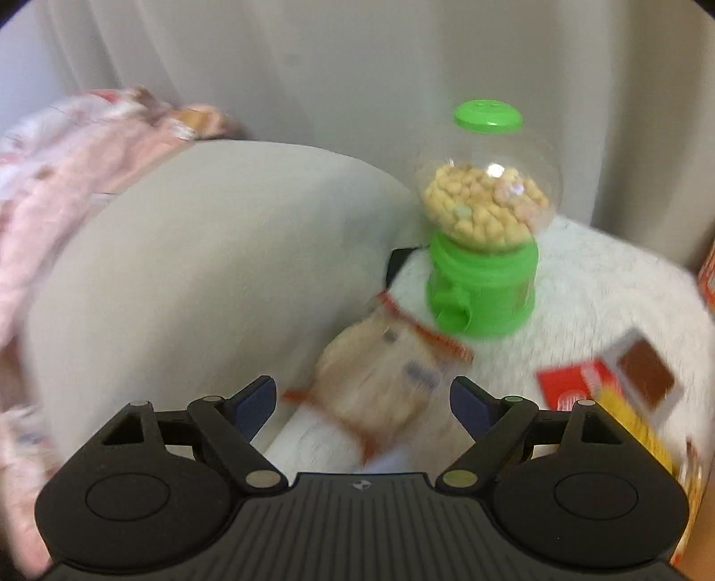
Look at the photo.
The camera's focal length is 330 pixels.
1. Estimate depth: the spot at <356, 114>.
27.9cm
2. Estimate depth: the spot at <526, 107>.
22.3cm
3. Estimate depth: the spot at <256, 52>.
23.6cm
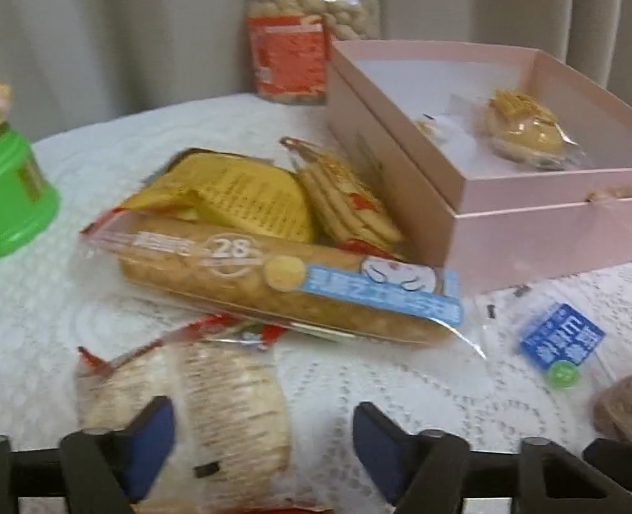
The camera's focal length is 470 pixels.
4. Estimate depth: the spot at <19, 445>.
15.7cm
5. Estimate depth: the spot at <221, 44>.
39.8cm
6. Estimate depth: the spot at <315, 492>.
15.2cm
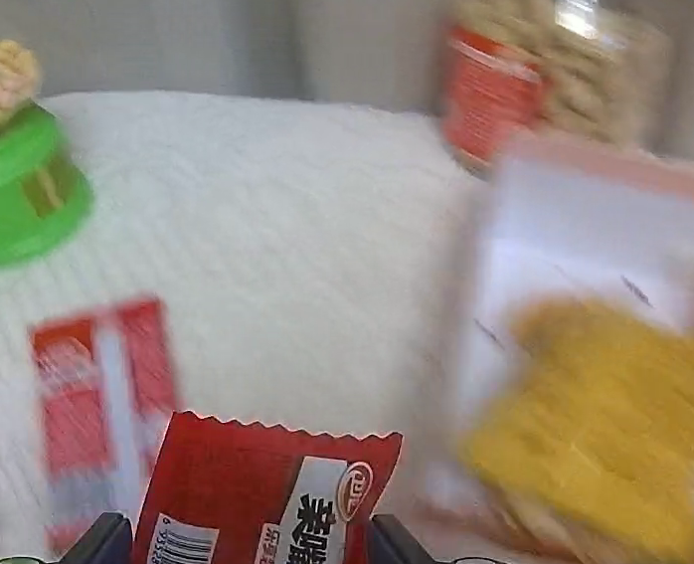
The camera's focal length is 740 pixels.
7. Estimate depth: the spot at <323, 125>.
43.5cm
8. Estimate depth: the spot at <644, 120>.
36.2cm
9. Estimate depth: the spot at <524, 295>.
33.2cm
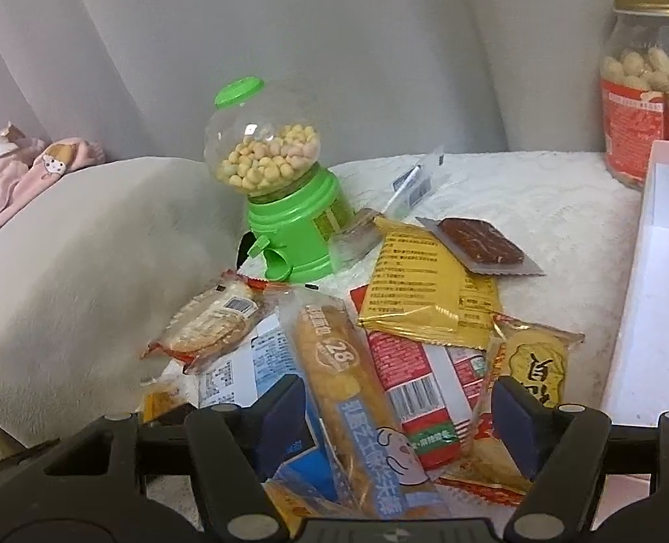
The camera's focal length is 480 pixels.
10. Estimate depth: the spot at <32, 215>.
36.7cm
11. Estimate depth: the spot at <69, 396>.
29.5cm
12. Estimate depth: the spot at <635, 410>.
18.8cm
